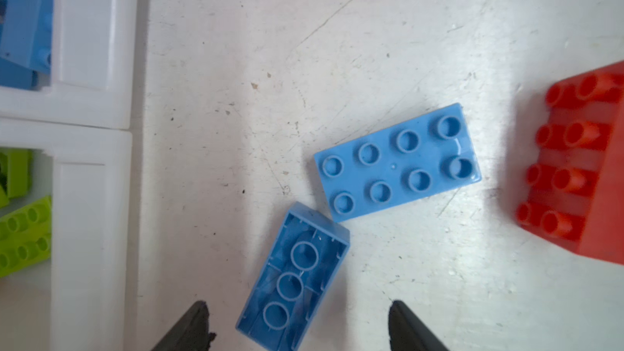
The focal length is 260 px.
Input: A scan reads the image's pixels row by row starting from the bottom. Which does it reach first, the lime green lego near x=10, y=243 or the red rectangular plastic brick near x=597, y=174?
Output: the lime green lego
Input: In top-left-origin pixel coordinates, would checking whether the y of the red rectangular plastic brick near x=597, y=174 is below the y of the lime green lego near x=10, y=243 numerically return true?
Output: yes
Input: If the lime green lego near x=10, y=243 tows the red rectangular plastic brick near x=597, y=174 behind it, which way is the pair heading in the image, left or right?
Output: left
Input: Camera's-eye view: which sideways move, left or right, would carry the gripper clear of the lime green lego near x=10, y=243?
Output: right
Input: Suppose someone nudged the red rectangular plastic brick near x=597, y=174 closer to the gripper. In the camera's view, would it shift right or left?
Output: left
